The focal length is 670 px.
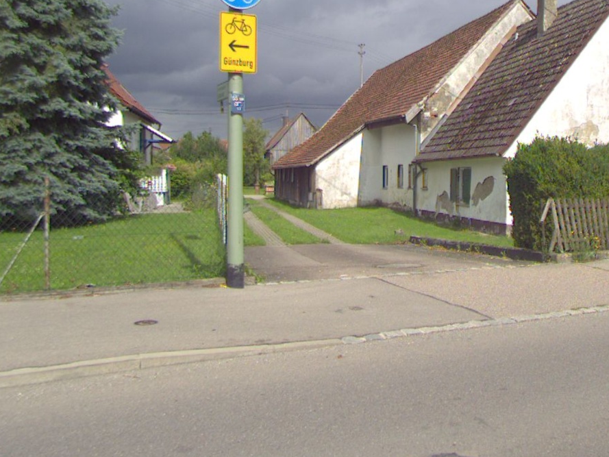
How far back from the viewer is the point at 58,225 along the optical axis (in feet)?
61.9

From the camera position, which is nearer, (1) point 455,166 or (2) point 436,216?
(1) point 455,166

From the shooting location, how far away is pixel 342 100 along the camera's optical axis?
147ft

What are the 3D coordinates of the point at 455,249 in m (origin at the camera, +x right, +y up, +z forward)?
(2.89, -0.39, 12.65)

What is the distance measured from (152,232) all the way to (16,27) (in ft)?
22.6

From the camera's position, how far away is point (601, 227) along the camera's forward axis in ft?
33.8

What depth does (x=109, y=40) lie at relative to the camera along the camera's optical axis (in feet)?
60.9

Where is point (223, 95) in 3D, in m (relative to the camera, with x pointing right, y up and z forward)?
(-0.87, 1.40, 7.40)

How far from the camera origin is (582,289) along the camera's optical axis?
295 inches

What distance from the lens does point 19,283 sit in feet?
30.8

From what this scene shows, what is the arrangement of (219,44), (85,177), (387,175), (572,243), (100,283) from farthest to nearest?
1. (387,175)
2. (85,177)
3. (572,243)
4. (100,283)
5. (219,44)

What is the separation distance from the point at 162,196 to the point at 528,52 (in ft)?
60.3

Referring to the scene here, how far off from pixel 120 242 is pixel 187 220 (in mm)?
5682

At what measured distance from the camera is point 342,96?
151ft

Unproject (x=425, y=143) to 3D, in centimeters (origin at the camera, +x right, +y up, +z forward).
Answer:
(451, 299, 2446)

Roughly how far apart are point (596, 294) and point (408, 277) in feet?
7.07

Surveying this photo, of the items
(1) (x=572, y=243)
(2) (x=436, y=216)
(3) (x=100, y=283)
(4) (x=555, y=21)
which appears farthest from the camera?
(2) (x=436, y=216)

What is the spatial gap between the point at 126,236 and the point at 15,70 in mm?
5813

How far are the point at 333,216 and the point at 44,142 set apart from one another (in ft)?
32.7

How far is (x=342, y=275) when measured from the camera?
834cm

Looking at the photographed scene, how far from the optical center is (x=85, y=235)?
637 inches

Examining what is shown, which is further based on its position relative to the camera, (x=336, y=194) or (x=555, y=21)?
(x=336, y=194)

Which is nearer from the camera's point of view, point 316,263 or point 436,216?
point 316,263
